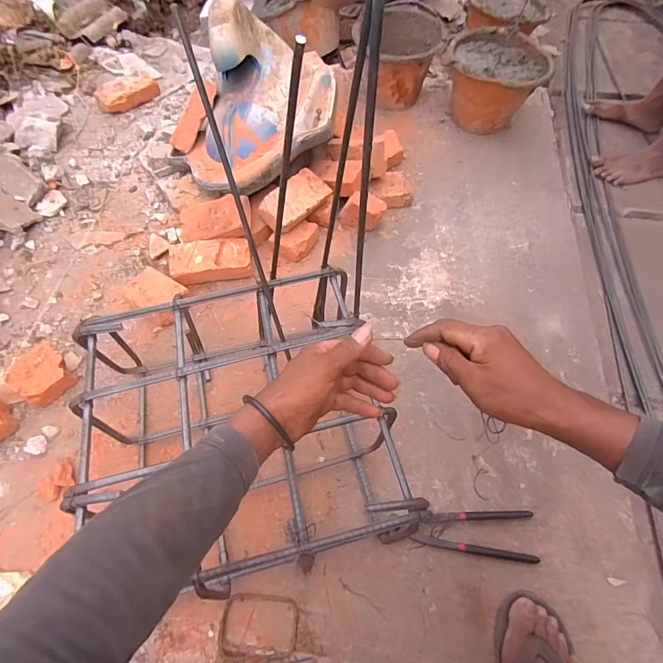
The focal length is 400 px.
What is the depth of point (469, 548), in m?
0.608
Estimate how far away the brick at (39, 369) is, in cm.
69.9
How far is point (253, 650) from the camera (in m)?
0.551
